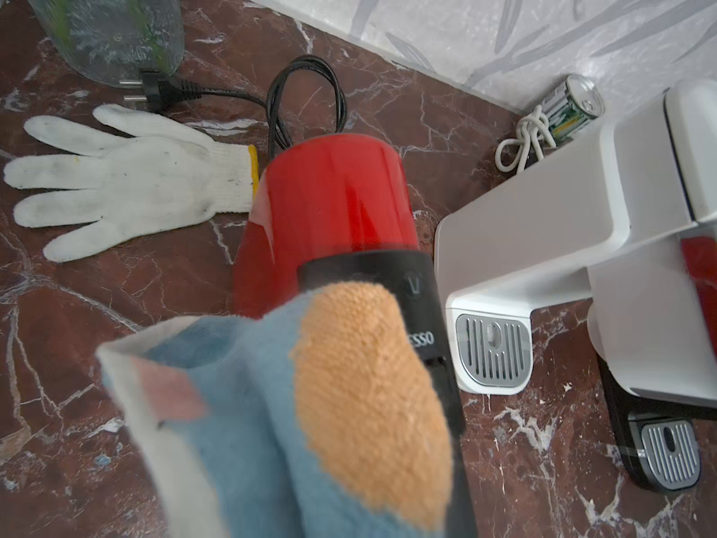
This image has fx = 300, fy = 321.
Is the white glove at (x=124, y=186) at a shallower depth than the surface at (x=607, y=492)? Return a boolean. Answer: True
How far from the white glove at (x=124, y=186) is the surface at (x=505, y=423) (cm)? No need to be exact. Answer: ~47 centimeters.
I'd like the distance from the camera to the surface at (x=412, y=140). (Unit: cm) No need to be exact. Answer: ~42 centimeters.
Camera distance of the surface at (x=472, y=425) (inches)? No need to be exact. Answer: ~14 inches.
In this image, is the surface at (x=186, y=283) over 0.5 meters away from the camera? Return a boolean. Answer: False
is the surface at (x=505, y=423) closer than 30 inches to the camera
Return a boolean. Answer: True
